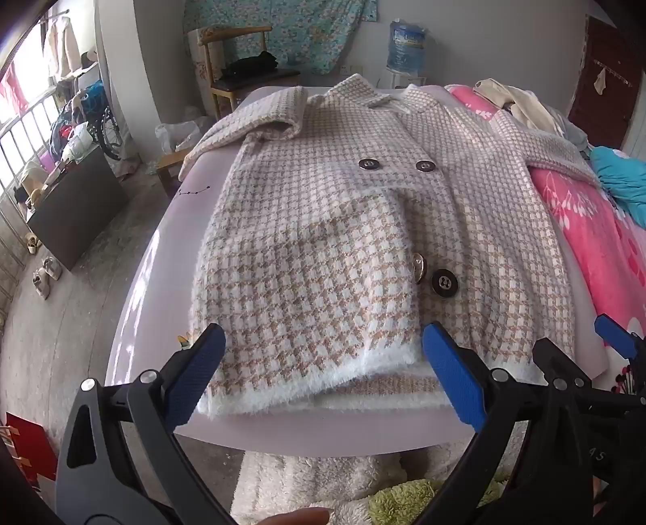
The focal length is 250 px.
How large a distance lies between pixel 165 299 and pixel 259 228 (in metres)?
0.119

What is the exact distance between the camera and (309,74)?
1370mm

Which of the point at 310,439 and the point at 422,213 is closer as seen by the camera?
the point at 310,439

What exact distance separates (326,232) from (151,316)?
189mm

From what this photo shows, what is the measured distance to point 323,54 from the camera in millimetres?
1256

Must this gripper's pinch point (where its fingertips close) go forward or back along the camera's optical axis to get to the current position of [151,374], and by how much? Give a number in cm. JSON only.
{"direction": "back", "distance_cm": 6.7}

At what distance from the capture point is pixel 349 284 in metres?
0.183

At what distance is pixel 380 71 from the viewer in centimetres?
137.6

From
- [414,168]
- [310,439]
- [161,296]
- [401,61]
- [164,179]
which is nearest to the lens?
[310,439]

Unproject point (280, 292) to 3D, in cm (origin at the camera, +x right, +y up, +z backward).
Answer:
(-3.3, -2.6, -18.3)

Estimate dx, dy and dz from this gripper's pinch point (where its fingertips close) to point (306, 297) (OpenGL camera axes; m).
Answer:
(-0.013, 0.006, -0.051)

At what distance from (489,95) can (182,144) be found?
133.4 cm

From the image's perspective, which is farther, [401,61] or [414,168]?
[401,61]

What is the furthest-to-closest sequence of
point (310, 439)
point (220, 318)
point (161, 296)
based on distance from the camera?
point (161, 296) > point (220, 318) > point (310, 439)

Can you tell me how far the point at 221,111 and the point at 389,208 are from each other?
141.8cm

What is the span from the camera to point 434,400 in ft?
0.454

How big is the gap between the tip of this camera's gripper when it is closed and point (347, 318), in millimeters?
44

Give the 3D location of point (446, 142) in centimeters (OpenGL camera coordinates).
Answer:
(19.6, 18.6, -33.4)

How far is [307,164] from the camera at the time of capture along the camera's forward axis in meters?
0.290

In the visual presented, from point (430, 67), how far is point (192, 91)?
170.6 cm

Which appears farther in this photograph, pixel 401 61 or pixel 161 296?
pixel 401 61

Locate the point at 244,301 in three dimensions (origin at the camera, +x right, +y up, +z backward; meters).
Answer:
(-0.060, -0.032, -0.178)

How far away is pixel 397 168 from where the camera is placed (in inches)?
10.59

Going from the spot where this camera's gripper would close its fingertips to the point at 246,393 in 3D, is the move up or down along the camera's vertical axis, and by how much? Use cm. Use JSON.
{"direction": "down", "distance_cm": 5.6}

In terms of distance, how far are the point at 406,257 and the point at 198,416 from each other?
0.208 meters

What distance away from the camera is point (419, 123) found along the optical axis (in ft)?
1.231

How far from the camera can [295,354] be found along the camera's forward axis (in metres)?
0.160
